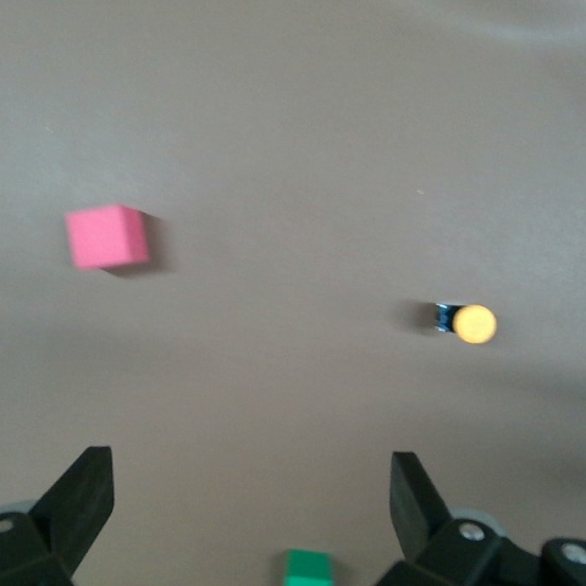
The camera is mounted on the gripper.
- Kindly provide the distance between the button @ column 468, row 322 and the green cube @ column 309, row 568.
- 0.334 metres
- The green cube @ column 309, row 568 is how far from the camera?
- 0.541 metres
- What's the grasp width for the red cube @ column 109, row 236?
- 0.079 metres
